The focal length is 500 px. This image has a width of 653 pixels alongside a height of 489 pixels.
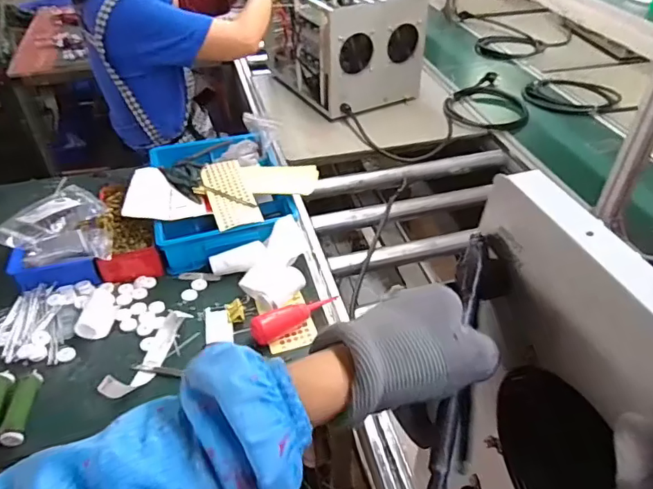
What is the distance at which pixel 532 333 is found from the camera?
13.19 inches

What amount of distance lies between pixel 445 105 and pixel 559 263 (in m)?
1.402

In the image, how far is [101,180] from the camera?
1.214 meters

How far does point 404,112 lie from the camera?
160.0 centimetres

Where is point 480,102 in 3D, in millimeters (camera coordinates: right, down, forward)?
(493, -452, 1615)

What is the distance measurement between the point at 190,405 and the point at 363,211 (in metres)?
1.004

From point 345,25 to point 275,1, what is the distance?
462 mm

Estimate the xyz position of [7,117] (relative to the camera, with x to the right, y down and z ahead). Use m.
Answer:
(-1.498, -0.594, 2.391)

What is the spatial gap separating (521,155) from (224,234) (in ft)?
2.946

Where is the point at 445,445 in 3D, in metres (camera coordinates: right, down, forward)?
(0.069, 0.117, 0.288)

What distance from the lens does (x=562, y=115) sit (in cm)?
158.5

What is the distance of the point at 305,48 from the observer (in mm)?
1561

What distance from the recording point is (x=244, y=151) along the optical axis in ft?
3.966

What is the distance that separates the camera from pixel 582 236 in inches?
11.10

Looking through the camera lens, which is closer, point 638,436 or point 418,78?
point 638,436

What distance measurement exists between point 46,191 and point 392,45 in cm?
102.2

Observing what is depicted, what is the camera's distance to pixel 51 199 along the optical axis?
1073 millimetres

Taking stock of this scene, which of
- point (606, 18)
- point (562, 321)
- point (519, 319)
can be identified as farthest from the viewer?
point (606, 18)

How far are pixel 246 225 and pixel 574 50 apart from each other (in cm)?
172.3

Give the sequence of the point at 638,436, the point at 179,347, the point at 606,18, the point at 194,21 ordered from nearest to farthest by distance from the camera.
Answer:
the point at 638,436
the point at 179,347
the point at 606,18
the point at 194,21

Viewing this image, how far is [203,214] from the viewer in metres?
1.069

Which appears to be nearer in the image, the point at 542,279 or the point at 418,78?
the point at 542,279

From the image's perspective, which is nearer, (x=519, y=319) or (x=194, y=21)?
(x=519, y=319)
